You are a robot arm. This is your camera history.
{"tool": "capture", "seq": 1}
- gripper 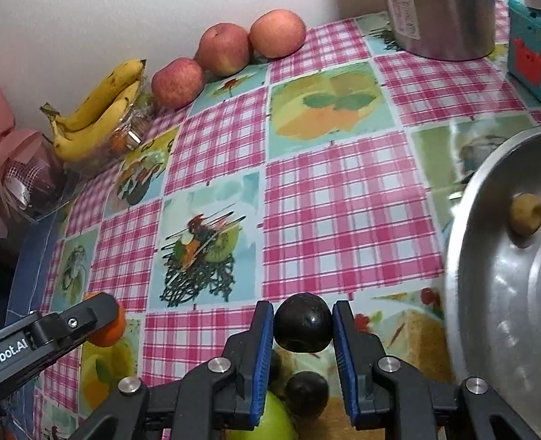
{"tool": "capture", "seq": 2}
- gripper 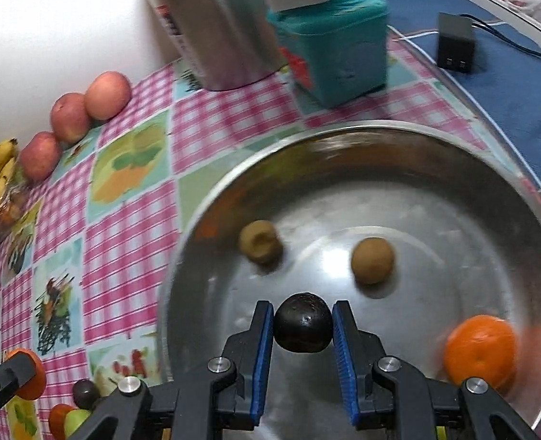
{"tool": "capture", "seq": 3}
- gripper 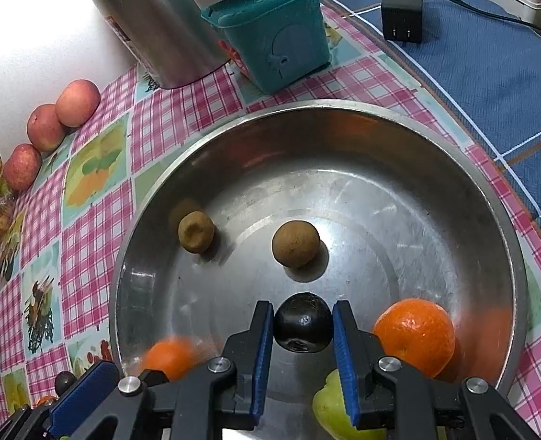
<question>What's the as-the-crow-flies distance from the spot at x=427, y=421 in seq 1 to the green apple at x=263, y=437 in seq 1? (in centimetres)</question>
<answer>10.6 centimeters</answer>
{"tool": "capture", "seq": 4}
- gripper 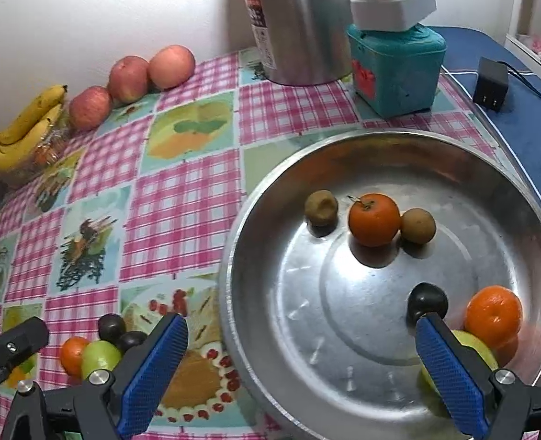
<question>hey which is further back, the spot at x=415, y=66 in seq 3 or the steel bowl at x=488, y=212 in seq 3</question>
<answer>the spot at x=415, y=66 in seq 3</answer>
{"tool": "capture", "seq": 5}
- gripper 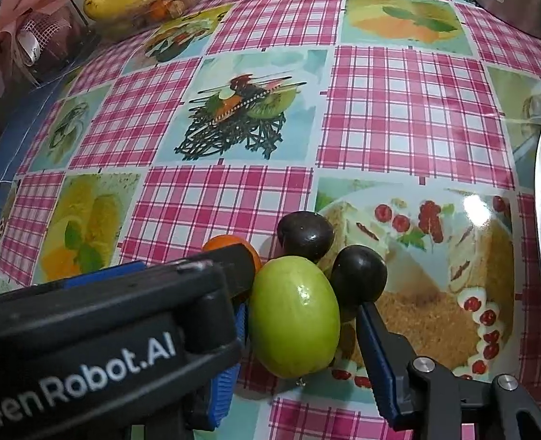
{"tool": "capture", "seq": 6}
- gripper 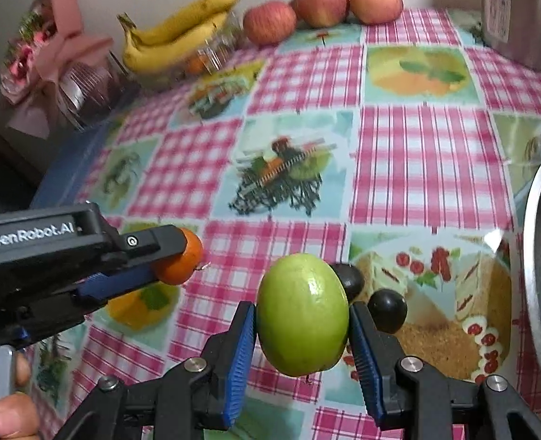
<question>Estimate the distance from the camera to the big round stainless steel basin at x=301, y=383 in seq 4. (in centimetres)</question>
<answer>15.3 centimeters</answer>
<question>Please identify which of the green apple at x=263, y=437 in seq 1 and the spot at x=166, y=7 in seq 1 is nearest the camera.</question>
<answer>the green apple at x=263, y=437 in seq 1</answer>
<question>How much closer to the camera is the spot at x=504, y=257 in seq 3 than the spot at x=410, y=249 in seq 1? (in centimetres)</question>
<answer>6.6 centimeters</answer>
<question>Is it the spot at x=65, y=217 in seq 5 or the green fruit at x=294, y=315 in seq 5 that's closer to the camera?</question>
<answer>the green fruit at x=294, y=315 in seq 5</answer>
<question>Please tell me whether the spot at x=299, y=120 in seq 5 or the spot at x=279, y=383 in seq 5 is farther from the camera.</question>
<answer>the spot at x=299, y=120 in seq 5</answer>
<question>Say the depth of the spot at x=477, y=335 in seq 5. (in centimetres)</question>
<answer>10.5 centimeters</answer>
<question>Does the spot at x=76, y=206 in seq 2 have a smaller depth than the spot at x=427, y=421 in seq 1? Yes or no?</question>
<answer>no</answer>
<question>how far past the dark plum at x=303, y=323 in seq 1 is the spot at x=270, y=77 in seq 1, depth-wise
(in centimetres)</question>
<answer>20.9 centimeters</answer>
